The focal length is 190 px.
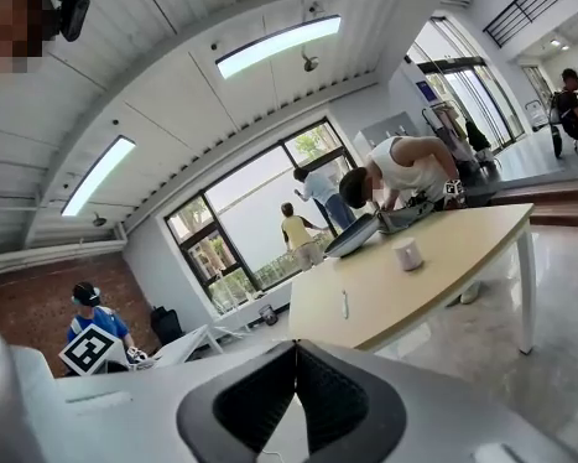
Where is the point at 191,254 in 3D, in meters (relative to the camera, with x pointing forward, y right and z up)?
(3.246, -1.806, -0.396)

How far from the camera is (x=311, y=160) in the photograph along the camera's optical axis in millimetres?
3125

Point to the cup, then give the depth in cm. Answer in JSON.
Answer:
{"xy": [410, 256], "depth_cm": 52.0}

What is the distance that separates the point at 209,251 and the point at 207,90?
246.5 centimetres

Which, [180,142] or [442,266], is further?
[180,142]

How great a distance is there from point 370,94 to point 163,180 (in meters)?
3.70

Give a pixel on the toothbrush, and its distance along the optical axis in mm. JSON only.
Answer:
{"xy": [345, 307], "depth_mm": 569}

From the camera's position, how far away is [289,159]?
310.6 centimetres

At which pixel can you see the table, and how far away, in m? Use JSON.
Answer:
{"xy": [463, 242], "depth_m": 0.473}

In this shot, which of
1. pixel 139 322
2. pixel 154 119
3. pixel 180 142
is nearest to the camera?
pixel 154 119

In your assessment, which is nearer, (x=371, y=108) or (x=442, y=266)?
(x=442, y=266)

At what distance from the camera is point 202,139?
8.031 feet

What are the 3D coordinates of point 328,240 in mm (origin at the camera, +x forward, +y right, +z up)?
(3077, 661, -150)

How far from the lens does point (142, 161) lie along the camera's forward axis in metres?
2.06

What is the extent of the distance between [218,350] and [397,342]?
1423 mm

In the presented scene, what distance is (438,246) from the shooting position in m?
0.56

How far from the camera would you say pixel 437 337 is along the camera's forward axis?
0.85 meters

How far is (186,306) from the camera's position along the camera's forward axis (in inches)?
115.68

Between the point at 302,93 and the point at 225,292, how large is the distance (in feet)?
11.64

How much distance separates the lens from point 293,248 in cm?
257.7
